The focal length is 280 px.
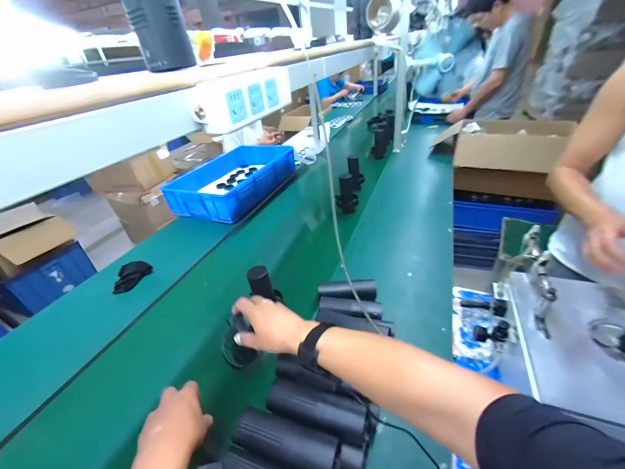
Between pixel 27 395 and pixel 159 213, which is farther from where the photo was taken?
pixel 159 213

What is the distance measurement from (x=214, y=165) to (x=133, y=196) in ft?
3.771

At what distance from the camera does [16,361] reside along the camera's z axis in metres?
0.727

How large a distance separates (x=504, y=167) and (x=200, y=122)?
5.515 ft

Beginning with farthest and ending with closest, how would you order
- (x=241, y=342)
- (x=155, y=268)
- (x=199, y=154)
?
1. (x=199, y=154)
2. (x=155, y=268)
3. (x=241, y=342)

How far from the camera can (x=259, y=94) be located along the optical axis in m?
0.359

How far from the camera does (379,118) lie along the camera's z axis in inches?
89.40

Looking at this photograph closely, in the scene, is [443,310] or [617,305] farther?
[443,310]

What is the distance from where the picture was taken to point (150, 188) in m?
2.269

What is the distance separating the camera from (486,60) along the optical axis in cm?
212.0

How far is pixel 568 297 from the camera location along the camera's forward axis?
60.3cm

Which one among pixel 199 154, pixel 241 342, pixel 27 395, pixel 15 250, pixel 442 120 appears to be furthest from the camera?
pixel 199 154

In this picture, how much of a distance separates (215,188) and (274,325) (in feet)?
3.889

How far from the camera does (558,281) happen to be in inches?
24.36

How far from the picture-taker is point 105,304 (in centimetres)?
90.8

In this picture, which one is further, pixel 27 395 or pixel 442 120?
pixel 442 120

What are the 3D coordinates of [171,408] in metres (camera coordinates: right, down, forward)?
(-0.193, 0.239, 0.383)

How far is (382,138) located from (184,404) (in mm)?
1662

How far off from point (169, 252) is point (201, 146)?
1760 millimetres

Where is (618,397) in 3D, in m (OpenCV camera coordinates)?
(0.454, 0.242, 0.413)

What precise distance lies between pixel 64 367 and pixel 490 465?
1046 millimetres

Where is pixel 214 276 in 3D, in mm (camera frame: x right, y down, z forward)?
(-341, 147, 967)

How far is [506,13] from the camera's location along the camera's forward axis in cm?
206.0
